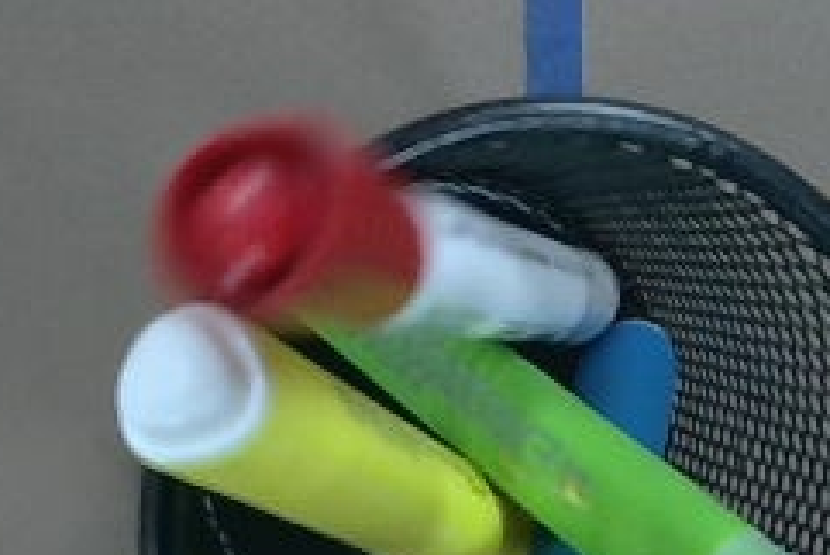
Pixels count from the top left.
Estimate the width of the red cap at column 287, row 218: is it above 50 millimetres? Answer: no
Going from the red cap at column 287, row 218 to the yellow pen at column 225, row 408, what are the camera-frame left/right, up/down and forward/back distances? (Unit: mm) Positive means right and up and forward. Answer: (-6, -17, -1)
